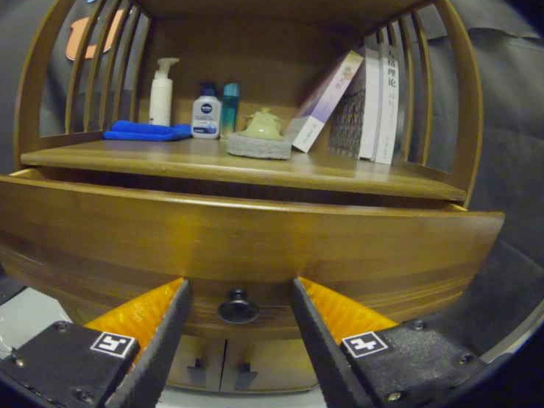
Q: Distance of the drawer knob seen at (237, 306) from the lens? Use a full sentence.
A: Seen from the camera, the drawer knob seen at (237, 306) lies at a depth of 0.141 meters.
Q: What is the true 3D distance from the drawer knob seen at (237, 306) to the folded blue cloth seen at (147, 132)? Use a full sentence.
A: The straight-line distance between the drawer knob seen at (237, 306) and the folded blue cloth seen at (147, 132) is 0.353 meters.
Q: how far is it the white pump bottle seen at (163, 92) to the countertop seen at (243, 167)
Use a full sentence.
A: The 3D distance between the white pump bottle seen at (163, 92) and the countertop seen at (243, 167) comes to 0.339 meters.
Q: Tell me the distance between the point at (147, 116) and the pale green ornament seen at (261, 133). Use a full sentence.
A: The direct distance between the point at (147, 116) and the pale green ornament seen at (261, 133) works out to 0.366 meters.
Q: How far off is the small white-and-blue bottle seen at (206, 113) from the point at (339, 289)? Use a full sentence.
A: The segment joining the point at (339, 289) and the small white-and-blue bottle seen at (206, 113) has a length of 0.441 meters.
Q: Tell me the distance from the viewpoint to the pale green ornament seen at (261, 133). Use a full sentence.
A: Seen from the camera, the pale green ornament seen at (261, 133) lies at a depth of 0.246 meters.
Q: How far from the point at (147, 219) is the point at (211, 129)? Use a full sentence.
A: The straight-line distance between the point at (211, 129) and the point at (147, 219) is 0.384 meters.
